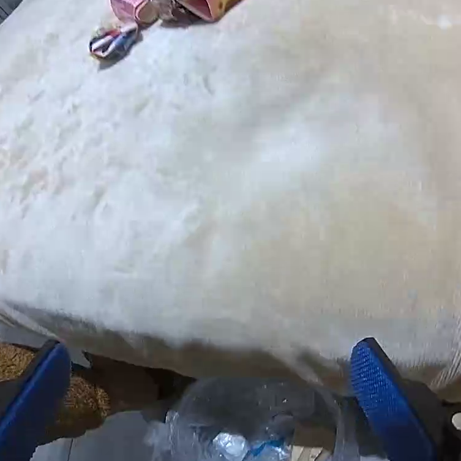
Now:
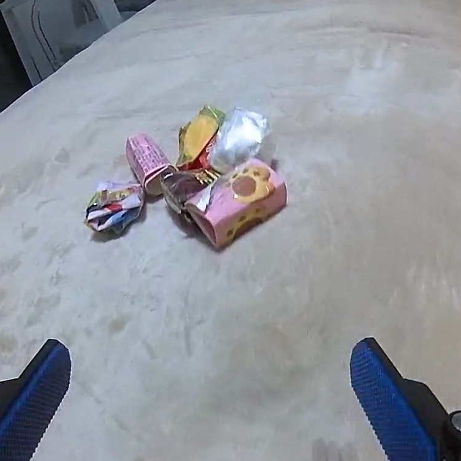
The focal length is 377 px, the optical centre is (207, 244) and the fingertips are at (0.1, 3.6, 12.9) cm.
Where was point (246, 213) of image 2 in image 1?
out of view
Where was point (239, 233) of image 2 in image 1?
[227, 6]
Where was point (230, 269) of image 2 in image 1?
[229, 27]
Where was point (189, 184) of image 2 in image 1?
out of view
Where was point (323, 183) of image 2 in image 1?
out of view
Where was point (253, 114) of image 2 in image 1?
out of view
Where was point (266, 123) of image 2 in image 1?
out of view
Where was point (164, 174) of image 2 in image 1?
out of view
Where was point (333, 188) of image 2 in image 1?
out of view
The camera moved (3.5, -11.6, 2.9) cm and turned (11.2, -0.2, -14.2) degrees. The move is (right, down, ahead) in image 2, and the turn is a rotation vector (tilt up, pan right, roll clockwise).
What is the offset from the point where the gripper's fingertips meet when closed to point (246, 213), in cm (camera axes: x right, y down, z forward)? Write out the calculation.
Same point in image 1: out of view, so can't triangulate
Depth ≈ 24.7 cm
Right of the camera = (x - centre x) * depth / focal length = (246 - 207) * 24.7 / 377 = 2.6 cm
Down from the camera = (y - centre y) * depth / focal length = (213 - 244) * 24.7 / 377 = -2.0 cm
From the fingertips = (right, down, depth) - fingertips = (2.6, -2.0, 24.7) - (0.1, 3.6, 12.9) = (2.5, -5.6, 11.8) cm
Between the fingers? no
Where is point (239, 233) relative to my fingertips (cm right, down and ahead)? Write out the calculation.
Same point in image 1: (227, 6)
Lens distortion: too large to triangulate
Depth ≈ 25.8 cm
Right of the camera = (x - centre x) * depth / focal length = (239 - 207) * 25.8 / 377 = 2.2 cm
Down from the camera = (y - centre y) * depth / focal length = (233 - 244) * 25.8 / 377 = -0.8 cm
From the fingertips = (right, down, depth) - fingertips = (2.2, -0.8, 25.8) - (0.1, 3.6, 12.9) = (2.1, -4.4, 12.9) cm
Between the fingers? no
